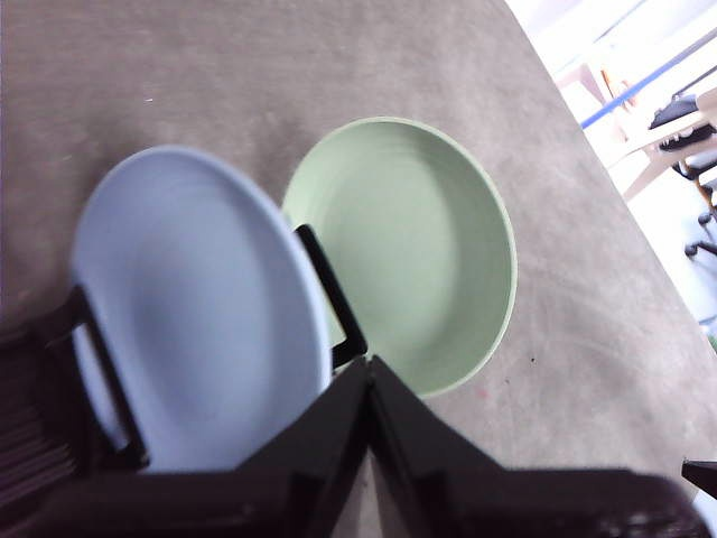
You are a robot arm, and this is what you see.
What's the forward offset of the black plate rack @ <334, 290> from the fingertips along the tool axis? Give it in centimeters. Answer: 24.6 centimeters
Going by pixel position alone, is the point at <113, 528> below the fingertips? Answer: yes
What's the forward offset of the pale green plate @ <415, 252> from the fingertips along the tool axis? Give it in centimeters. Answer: 24.9 centimeters
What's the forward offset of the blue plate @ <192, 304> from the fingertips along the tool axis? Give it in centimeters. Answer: 16.9 centimeters
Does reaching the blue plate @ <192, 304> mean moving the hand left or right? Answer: left
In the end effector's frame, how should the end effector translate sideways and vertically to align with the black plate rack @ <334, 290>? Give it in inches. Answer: 1.0 inches to the left, then 3.0 inches down
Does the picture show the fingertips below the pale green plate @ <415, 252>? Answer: yes
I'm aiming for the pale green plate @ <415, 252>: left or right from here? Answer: right
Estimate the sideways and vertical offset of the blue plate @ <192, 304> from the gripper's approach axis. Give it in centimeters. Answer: 10.4 centimeters to the left, then 5.3 centimeters down
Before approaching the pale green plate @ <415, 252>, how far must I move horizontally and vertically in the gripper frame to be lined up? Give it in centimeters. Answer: 3.4 centimeters to the right, then 4.8 centimeters down
